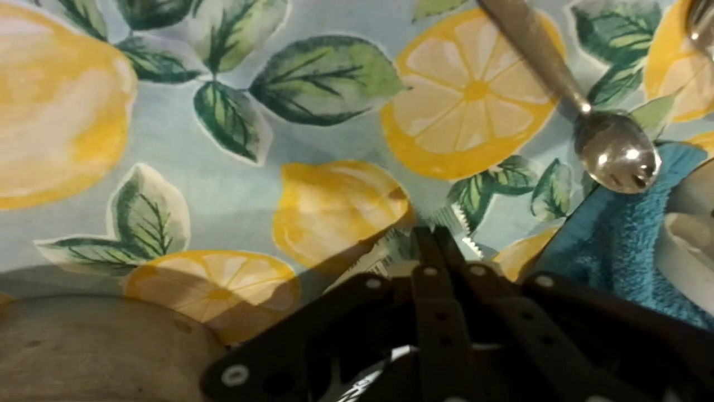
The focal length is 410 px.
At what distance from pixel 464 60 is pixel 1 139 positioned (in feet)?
0.518

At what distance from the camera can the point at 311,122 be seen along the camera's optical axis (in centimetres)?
15.3

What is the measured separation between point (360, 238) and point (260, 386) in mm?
119

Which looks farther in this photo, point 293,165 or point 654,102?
point 654,102

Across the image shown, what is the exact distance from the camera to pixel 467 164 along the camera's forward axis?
0.185 m

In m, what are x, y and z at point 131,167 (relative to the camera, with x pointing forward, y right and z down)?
(0.147, -0.082, -0.013)

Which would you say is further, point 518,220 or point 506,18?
point 518,220

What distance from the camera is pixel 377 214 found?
191 millimetres

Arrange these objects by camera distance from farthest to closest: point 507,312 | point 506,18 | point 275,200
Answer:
point 275,200
point 506,18
point 507,312

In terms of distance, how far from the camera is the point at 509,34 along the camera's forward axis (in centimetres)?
14.9

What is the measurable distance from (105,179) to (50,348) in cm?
6.6

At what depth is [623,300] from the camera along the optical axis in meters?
0.111

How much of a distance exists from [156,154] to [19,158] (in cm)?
4.1

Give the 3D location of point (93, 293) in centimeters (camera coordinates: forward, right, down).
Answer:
(17.9, -11.6, 3.9)

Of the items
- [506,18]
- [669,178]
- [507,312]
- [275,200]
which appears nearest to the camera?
[507,312]

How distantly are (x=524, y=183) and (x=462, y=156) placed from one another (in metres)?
0.043

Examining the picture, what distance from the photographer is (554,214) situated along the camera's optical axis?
22.2 centimetres

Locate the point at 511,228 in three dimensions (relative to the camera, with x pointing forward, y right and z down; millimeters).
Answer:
(221, 82, 13)

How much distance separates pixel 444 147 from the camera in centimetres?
17.6

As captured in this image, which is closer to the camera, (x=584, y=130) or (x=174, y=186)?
(x=174, y=186)

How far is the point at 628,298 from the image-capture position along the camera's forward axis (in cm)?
18.7

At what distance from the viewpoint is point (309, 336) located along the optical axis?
0.097m

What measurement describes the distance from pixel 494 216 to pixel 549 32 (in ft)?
0.301
